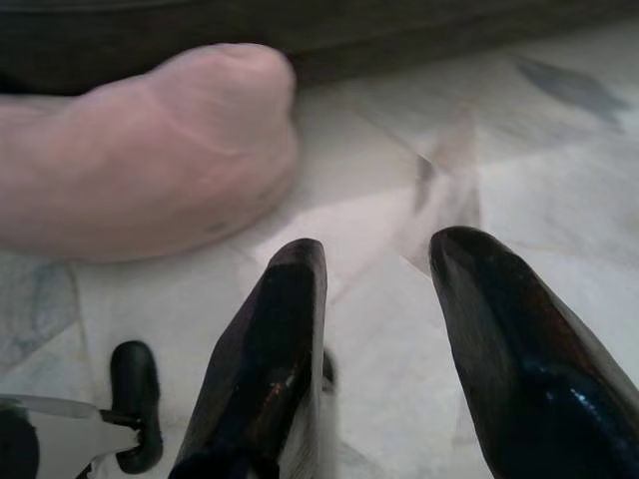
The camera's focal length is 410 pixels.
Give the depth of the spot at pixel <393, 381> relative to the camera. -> 65.9 centimetres
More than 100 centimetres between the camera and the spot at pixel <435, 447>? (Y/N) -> N
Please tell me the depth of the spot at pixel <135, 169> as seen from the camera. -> 40.2 centimetres
